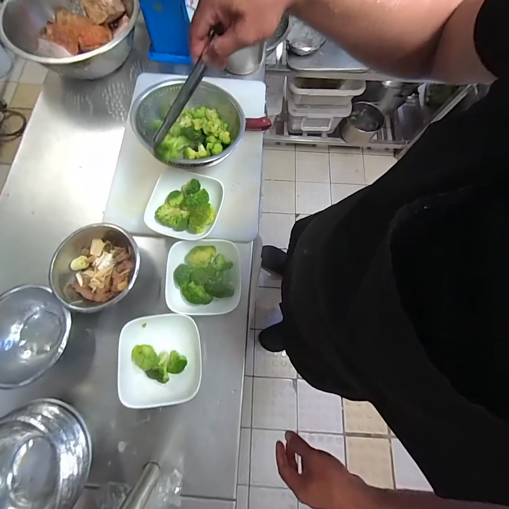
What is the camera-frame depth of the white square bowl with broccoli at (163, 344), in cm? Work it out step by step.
Opposite edges: (159, 315), (159, 407)
Actual span across the view ≈ 17.3 cm
Span in the image = 407 - 315 = 92 px
Focal length ≈ 280 px
Depth = focal length * actual span / span in the image = 280 * 17.3 / 92 = 52.7 cm
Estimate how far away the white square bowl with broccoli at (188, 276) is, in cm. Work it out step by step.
Opposite edges: (202, 241), (202, 315)
Actual span across the view ≈ 15.5 cm
Span in the image = 315 - 241 = 74 px
Depth = focal length * actual span / span in the image = 280 * 15.5 / 74 = 58.6 cm
